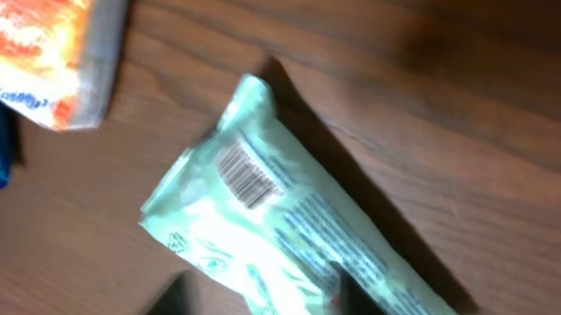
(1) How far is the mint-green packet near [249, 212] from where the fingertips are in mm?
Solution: 45 millimeters
